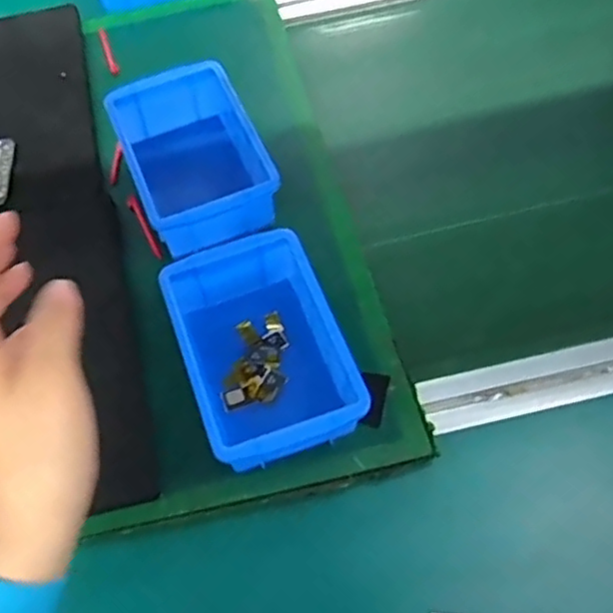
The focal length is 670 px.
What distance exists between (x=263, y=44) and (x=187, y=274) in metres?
0.313

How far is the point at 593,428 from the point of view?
0.456 m

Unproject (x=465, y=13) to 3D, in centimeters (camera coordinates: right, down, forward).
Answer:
(18.0, -33.2, 80.1)

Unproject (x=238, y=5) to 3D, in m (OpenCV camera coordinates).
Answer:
(-0.068, -0.294, 0.676)

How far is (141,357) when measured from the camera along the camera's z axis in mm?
470

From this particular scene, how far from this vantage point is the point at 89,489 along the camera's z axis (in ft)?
0.923

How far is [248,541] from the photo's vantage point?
41.4 centimetres

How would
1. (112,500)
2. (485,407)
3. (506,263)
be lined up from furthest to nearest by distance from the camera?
(506,263) → (485,407) → (112,500)

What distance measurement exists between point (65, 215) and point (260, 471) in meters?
0.269

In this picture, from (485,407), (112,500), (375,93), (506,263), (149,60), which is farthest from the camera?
(375,93)

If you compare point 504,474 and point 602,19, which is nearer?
point 504,474

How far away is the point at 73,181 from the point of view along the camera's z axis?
559 mm

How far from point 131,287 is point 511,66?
1.809 ft

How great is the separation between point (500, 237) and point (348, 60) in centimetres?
53.2

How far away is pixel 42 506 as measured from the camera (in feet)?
0.881

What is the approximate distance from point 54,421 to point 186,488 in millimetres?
167

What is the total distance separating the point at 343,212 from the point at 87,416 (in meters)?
0.307

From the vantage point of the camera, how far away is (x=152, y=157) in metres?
0.575

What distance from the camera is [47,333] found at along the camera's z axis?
284 mm

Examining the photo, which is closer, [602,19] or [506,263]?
[506,263]

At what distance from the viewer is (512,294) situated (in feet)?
1.645

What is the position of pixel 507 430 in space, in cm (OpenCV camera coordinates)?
(13.4, 8.3, 45.1)

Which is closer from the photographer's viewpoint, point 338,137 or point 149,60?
point 149,60
